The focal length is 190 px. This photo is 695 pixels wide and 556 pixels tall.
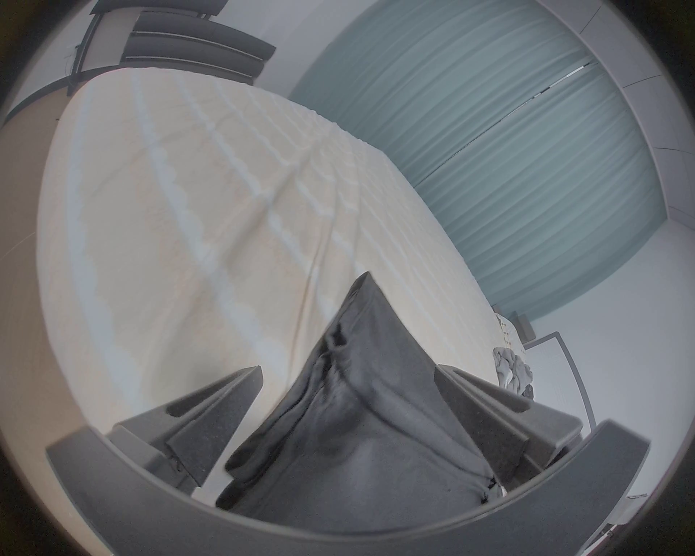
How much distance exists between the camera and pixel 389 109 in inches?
47.25

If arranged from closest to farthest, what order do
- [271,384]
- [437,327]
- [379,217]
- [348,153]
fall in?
[271,384], [437,327], [379,217], [348,153]

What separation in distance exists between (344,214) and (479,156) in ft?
5.146

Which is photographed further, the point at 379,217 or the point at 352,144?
the point at 352,144

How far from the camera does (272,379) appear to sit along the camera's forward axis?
0.345ft

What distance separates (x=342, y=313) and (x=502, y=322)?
5.318ft

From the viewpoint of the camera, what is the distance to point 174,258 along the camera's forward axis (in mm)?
89

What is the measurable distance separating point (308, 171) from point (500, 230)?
1666 mm

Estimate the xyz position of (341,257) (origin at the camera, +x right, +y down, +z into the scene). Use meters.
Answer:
(-0.004, -0.023, 0.208)

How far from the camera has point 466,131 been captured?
41.14 inches

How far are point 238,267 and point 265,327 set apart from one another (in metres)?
0.046

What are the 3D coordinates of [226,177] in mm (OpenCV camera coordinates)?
(-110, -93, 143)

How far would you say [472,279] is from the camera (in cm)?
102.6

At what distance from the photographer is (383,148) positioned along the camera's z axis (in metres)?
1.370

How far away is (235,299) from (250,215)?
0.074 m

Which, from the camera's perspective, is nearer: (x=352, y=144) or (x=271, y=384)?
(x=271, y=384)

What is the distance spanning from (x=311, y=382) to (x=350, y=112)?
195.8cm

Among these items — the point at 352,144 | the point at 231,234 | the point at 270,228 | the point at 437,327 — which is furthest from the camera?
the point at 352,144

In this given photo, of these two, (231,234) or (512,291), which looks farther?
(512,291)

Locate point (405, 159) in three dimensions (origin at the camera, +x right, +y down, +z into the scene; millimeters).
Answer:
(490, -976, 1343)

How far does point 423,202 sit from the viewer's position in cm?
106.1

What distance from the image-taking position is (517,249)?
1220 mm

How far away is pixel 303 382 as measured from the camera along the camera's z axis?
0.114 meters
